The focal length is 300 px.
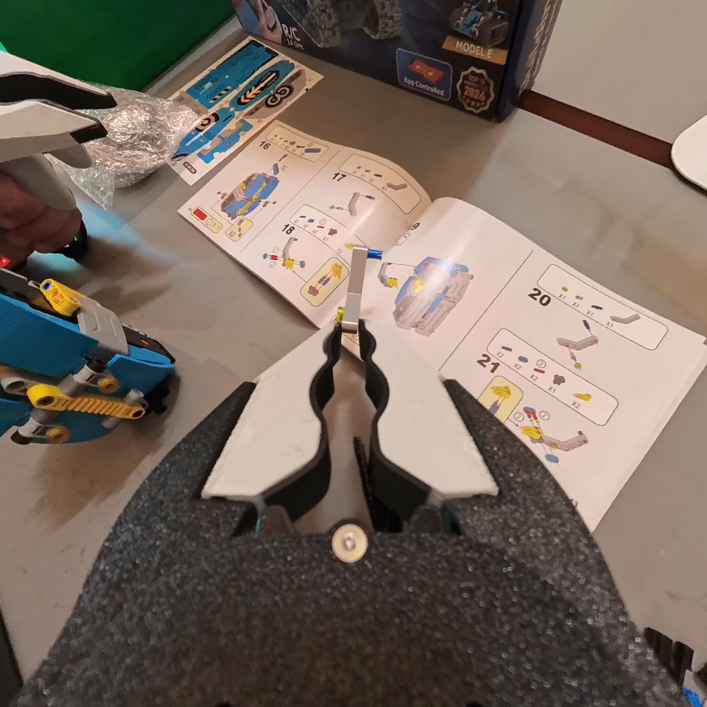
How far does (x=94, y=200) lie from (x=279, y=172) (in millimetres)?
169

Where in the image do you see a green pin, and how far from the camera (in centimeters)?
(340, 312), 15.1 centimeters

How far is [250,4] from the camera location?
0.978ft

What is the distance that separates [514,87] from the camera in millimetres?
213

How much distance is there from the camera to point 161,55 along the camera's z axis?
329mm

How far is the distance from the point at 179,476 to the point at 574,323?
207 mm

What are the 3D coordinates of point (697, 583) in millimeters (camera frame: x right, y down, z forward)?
(155, 103, 133)

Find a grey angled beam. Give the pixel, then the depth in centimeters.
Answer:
[355,283], 14.9 centimeters

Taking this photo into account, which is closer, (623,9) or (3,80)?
(3,80)

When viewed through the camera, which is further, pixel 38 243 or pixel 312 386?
pixel 38 243

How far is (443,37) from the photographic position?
0.685ft

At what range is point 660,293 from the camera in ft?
0.57

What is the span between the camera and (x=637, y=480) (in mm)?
149

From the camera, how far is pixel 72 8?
0.864ft

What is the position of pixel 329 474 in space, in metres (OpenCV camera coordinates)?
(-0.006, 0.031, 0.076)

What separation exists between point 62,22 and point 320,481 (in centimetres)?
45.4

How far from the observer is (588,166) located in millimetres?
210

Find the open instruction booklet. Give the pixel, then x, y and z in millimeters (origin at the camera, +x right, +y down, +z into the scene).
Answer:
(478,245), at (80, -69, 190)

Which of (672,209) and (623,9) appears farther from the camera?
(623,9)

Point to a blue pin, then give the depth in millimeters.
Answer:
(374,252), 153 millimeters

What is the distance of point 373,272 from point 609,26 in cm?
29.7
